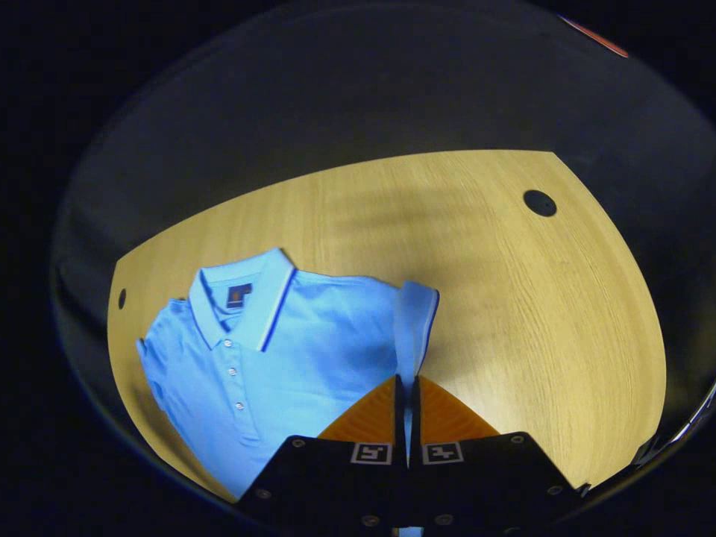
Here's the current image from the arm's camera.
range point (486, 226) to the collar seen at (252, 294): 30.3 cm
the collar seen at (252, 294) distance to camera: 27.0 cm
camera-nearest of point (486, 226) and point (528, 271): point (528, 271)
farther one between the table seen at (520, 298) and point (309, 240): point (309, 240)
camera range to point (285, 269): 27.3 cm
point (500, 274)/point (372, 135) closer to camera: point (500, 274)
